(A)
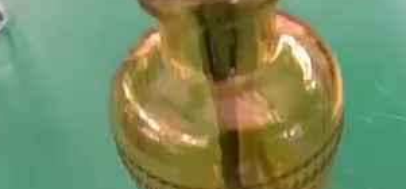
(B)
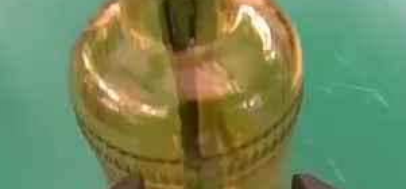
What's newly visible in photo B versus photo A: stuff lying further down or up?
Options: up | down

down

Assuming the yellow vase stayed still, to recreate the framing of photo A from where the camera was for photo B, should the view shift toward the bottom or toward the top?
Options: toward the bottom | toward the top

toward the top

